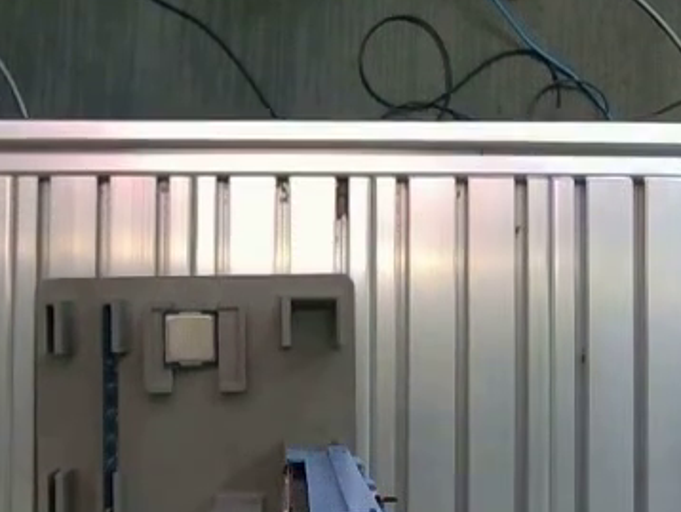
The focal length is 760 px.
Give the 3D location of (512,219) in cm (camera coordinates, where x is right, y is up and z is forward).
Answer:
(11.5, 2.3, 52.0)

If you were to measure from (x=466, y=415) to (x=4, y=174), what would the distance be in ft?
1.149

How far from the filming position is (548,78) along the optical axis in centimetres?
142.8

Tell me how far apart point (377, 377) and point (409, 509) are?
0.294 ft

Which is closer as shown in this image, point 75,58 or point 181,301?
point 181,301

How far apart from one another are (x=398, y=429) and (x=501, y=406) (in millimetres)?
70

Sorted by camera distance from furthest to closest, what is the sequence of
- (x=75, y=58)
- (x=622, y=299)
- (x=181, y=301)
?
(x=75, y=58) > (x=622, y=299) > (x=181, y=301)

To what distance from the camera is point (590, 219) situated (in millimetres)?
523

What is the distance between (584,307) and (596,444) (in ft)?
0.302

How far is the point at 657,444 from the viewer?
50.6 cm

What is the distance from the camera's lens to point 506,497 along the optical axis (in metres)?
0.495

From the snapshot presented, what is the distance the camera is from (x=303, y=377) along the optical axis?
48.6 cm

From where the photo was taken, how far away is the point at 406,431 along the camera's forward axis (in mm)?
498

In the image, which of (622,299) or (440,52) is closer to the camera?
(622,299)

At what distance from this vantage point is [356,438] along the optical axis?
493 millimetres

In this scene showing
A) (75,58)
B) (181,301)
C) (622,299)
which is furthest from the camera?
(75,58)

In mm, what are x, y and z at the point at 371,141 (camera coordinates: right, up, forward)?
(21, 75, 519)

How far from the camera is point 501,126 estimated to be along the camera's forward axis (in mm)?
525

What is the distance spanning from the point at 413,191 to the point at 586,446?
0.676 ft

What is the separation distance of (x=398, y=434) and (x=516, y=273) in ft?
0.442

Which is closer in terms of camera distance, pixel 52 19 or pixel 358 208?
pixel 358 208

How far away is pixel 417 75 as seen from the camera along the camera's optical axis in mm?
1411

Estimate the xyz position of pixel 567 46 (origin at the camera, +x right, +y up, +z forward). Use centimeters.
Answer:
(41.2, 37.7, 143.7)
